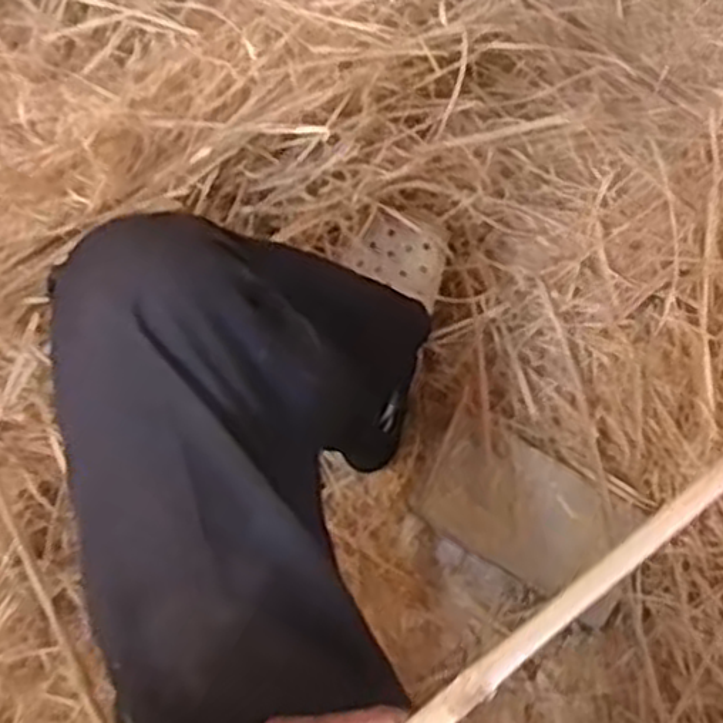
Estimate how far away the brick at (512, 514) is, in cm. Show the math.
Edges: (429, 456), (601, 559)
Physical size ≈ 18.1 cm
Size in the image = √((601 − 429)² + (559 − 456)²) = 200 px
Focal length ≈ 980 px
Depth = focal length × physical size / size in the image = 980 × 18.1 / 200 = 88.7 cm
